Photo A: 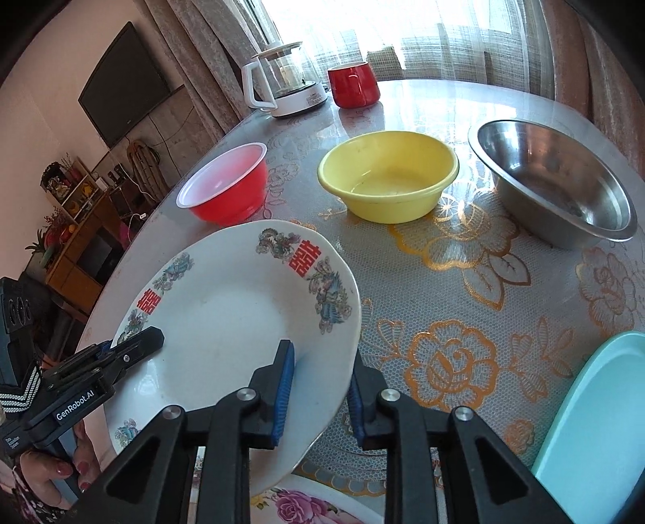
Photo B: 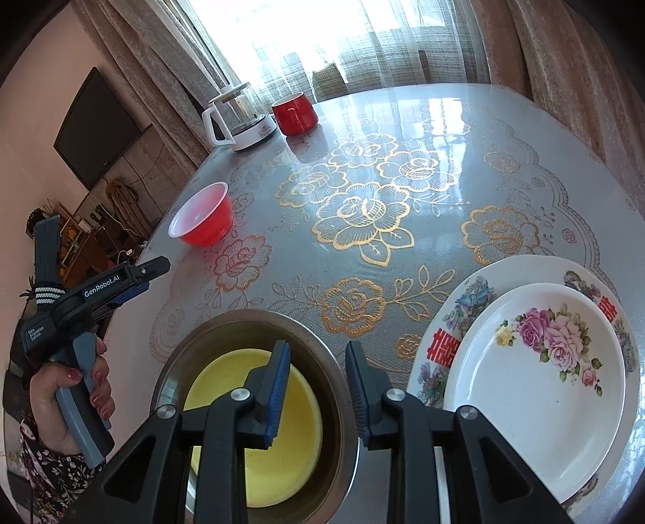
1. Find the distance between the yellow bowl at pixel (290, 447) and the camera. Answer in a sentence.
From the lens, the yellow bowl at pixel (290, 447) is about 0.130 m away.
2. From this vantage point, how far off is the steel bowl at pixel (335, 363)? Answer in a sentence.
The steel bowl at pixel (335, 363) has a depth from the camera of 0.134 m.
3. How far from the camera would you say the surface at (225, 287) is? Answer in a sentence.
From the lens, the surface at (225, 287) is about 0.285 m away.
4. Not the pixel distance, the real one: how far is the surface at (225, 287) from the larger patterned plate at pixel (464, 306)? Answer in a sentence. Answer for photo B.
A string stretched from the surface at (225, 287) to the larger patterned plate at pixel (464, 306) would measure 0.252 m.
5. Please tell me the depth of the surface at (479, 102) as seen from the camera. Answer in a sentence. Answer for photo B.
Seen from the camera, the surface at (479, 102) lies at a depth of 0.354 m.
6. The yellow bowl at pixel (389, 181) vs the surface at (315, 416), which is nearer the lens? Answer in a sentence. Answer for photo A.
Of the yellow bowl at pixel (389, 181) and the surface at (315, 416), the lower depth value goes to the surface at (315, 416).
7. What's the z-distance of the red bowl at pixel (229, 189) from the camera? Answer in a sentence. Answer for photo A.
Along the camera's viewing axis, the red bowl at pixel (229, 189) is 0.204 m out.
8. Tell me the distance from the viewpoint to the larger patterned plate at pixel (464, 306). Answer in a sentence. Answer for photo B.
Relative to the camera, the larger patterned plate at pixel (464, 306) sits at a depth of 0.140 m.
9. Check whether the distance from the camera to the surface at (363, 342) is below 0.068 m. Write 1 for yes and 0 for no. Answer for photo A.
0
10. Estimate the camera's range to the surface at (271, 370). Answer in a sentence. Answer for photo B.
The distance from the camera to the surface at (271, 370) is 0.095 m.
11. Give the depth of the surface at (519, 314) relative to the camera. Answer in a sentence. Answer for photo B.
From the look of it, the surface at (519, 314) is 0.130 m from the camera.
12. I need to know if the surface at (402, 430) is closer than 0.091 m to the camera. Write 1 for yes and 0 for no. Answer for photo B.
1
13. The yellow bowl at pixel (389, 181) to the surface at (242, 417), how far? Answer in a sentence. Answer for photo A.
The distance from the yellow bowl at pixel (389, 181) to the surface at (242, 417) is 0.223 m.
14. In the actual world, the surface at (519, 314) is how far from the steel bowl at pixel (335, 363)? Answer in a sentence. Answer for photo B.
The distance separating the surface at (519, 314) and the steel bowl at pixel (335, 363) is roughly 0.133 m.
